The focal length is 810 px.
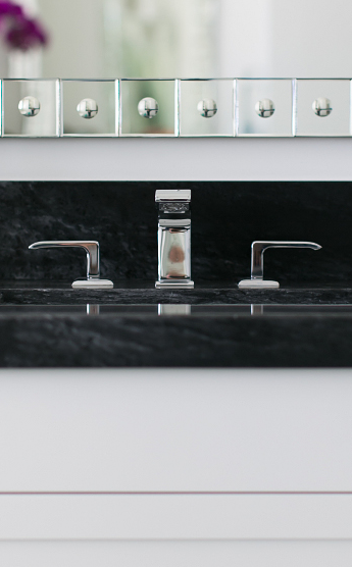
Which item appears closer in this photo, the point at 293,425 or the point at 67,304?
the point at 293,425

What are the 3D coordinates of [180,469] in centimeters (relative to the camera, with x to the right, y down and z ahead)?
(0, 20, 88)

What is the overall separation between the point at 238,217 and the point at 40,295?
360mm

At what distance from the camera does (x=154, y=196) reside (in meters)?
1.32

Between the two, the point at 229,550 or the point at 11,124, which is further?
the point at 11,124

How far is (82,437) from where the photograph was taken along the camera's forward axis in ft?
2.86

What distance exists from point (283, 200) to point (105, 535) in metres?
0.66

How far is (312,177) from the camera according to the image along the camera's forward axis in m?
1.37

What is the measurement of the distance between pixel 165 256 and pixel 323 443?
0.45m

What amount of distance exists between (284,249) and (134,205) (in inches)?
10.2

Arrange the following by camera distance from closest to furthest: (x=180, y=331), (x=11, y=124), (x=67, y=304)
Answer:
(x=180, y=331) → (x=67, y=304) → (x=11, y=124)

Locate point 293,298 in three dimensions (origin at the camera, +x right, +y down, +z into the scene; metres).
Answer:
(0.18, 0.02, 1.21)

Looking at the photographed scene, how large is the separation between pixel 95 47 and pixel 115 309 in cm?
59

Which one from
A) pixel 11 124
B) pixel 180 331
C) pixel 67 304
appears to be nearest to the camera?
pixel 180 331

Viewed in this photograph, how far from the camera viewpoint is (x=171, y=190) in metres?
1.25

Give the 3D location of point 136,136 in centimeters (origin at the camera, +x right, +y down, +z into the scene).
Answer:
(-7, -25, 134)

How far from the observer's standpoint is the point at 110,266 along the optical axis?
4.40 feet

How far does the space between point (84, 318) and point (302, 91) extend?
2.20 feet

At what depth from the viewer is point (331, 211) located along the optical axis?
52.8 inches

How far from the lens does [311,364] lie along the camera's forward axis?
0.87 m

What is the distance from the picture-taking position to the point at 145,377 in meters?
0.87

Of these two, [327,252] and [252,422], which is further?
[327,252]

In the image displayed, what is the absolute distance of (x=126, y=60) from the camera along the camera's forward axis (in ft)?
4.37
